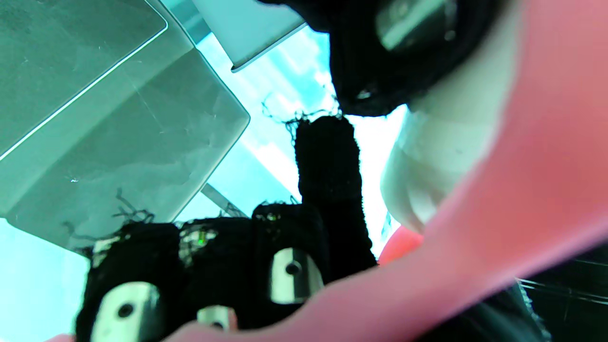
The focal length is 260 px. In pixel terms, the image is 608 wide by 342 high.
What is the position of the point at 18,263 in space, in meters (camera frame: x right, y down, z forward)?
(-0.344, 0.111, 0.314)

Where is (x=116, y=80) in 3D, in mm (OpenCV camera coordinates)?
(-272, -141, 389)

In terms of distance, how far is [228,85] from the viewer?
51.4 centimetres

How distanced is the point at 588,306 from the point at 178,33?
8.901 ft

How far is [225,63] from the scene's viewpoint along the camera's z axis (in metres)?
0.512

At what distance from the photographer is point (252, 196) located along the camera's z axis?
1.749ft

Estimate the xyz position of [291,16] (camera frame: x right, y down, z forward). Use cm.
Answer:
(-0.5, -18.5, 30.3)

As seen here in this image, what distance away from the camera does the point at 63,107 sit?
1.143 ft

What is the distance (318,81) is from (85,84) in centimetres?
50.3

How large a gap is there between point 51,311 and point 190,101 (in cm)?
35.7

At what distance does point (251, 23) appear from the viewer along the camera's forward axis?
0.319m

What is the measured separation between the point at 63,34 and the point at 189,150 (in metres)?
0.227

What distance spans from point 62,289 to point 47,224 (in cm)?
8.8

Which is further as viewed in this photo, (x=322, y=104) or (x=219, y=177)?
(x=322, y=104)

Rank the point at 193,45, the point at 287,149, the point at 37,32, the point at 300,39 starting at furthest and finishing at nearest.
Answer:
the point at 300,39 > the point at 287,149 > the point at 193,45 > the point at 37,32

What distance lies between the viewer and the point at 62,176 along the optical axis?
0.344 m

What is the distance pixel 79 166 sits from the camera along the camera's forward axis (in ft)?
1.165

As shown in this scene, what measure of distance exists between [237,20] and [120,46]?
0.211 metres

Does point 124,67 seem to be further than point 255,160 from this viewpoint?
No

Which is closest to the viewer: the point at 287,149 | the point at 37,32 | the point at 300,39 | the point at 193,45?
the point at 37,32

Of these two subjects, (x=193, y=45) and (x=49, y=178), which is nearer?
(x=49, y=178)

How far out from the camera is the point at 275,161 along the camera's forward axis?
577 millimetres

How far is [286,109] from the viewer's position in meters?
0.613
